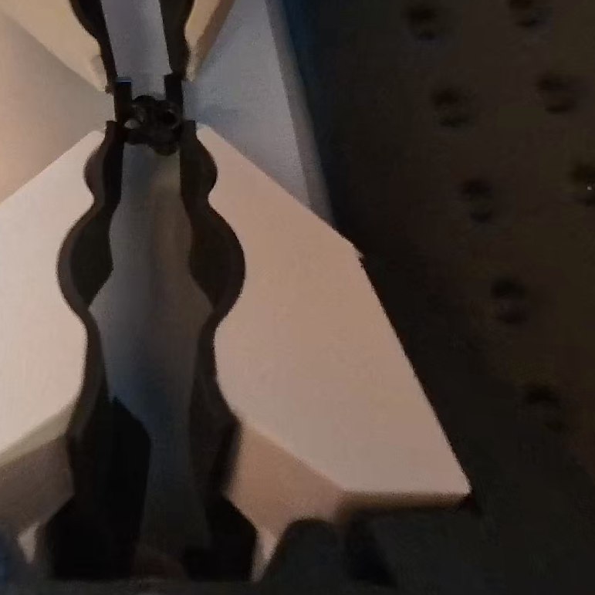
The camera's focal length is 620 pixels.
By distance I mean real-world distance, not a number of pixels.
How far is the spot at pixel (289, 155) to the spot at pixel (589, 90)?
Best guess: 2.6 inches.
Camera distance of the spot at pixel (196, 34)?
4.7 inches or so.
Compute the depth of the spot at pixel (221, 204) in camera coordinates.
4.1 inches, roughly.
depth from camera for the spot at pixel (1, 106)
Roughly 5.6 inches from the viewpoint.
